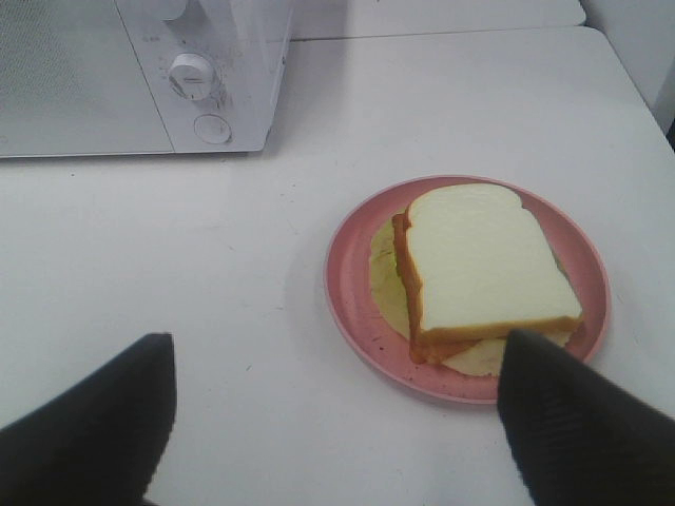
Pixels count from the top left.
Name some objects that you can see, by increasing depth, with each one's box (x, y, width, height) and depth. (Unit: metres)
1. bread slice: [392, 183, 190, 181]; 0.377 m
2. pink plate: [325, 176, 285, 228]; 0.429 m

